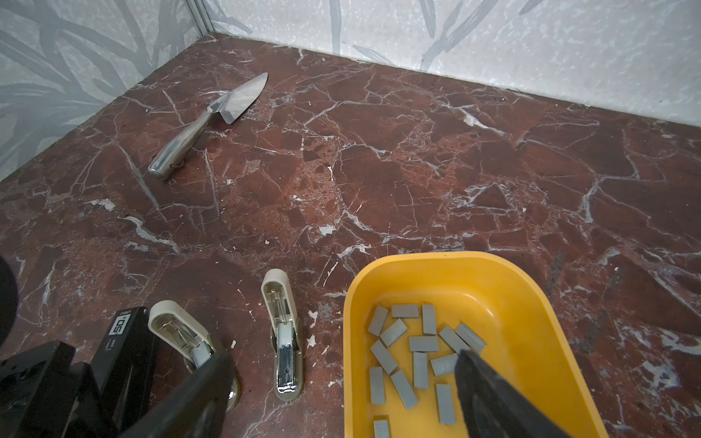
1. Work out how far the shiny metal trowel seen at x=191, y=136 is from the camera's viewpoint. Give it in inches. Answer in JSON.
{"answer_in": 15.7}
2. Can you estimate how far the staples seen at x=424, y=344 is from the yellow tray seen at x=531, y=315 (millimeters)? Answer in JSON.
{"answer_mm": 94}
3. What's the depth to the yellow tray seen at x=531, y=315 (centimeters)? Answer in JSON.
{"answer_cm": 20.7}
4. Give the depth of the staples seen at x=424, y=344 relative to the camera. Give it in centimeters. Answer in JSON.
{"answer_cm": 23.9}
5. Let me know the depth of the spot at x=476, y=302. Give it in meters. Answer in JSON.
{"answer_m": 0.257}
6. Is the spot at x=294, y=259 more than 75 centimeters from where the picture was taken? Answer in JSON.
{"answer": false}
